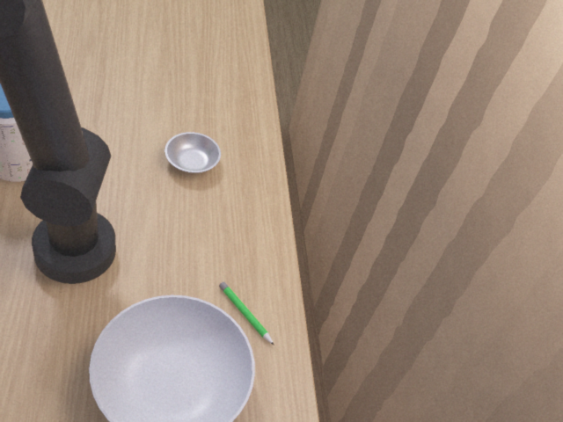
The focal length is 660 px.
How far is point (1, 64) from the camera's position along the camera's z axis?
64.4 centimetres

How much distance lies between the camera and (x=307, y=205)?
2.075 meters

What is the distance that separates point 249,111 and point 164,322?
46.2 cm

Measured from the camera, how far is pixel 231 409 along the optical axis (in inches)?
31.23

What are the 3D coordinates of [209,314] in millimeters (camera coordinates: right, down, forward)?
(-93, 134, 860)

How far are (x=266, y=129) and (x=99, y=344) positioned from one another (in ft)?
1.662

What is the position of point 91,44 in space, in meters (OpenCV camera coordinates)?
(-0.350, -0.306, 1.215)

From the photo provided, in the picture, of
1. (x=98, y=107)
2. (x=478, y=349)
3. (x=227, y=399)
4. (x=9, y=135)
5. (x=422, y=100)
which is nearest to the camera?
(x=227, y=399)

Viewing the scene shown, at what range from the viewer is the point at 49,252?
87.9 cm

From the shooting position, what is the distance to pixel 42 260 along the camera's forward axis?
0.872m

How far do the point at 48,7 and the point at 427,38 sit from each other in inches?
28.22

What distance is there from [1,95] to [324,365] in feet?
3.911

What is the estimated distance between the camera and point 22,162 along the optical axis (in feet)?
3.129

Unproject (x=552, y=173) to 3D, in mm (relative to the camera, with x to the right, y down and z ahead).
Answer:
(334, -46, 814)

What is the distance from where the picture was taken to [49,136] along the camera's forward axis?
71.5cm

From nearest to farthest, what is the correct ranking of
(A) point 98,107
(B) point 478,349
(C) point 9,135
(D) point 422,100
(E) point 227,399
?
(E) point 227,399 < (C) point 9,135 < (B) point 478,349 < (A) point 98,107 < (D) point 422,100

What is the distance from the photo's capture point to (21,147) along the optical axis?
0.932 metres

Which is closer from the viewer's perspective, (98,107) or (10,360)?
(10,360)

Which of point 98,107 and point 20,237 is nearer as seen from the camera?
point 20,237

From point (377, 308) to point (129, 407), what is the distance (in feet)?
2.392

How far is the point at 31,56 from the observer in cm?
64.0

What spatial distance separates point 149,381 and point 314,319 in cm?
112.4
